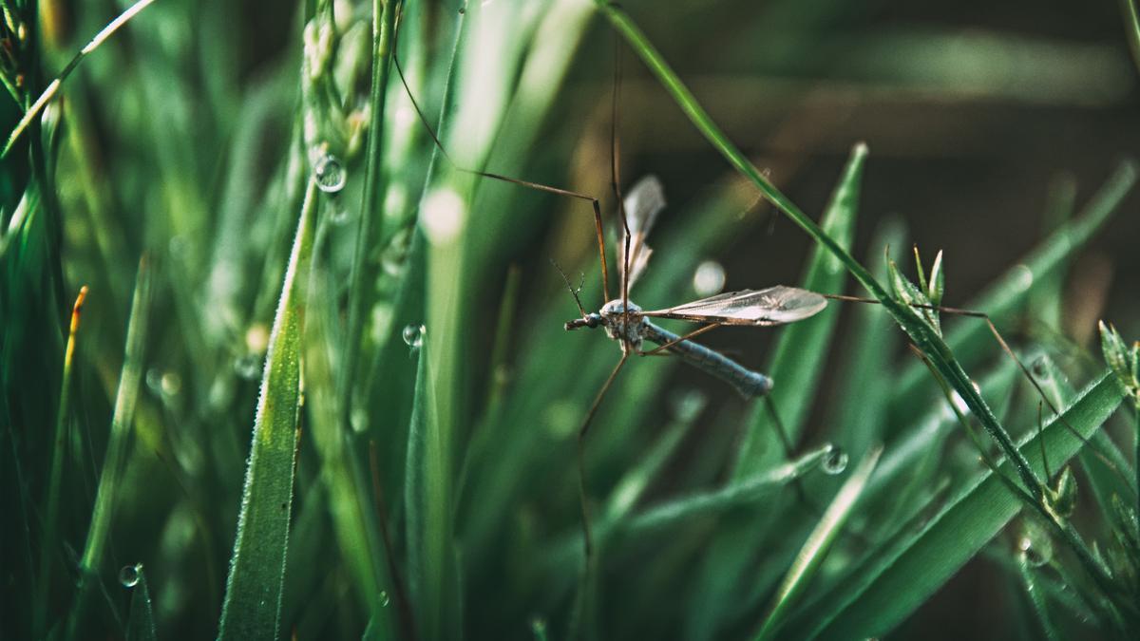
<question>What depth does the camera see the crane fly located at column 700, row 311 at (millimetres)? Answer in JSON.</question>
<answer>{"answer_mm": 86}</answer>
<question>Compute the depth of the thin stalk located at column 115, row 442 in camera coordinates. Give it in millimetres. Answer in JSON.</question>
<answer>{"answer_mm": 80}</answer>
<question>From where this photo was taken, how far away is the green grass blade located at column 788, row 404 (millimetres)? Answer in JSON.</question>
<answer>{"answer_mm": 97}</answer>
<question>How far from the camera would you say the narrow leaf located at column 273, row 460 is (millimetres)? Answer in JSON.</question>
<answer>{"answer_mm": 75}</answer>
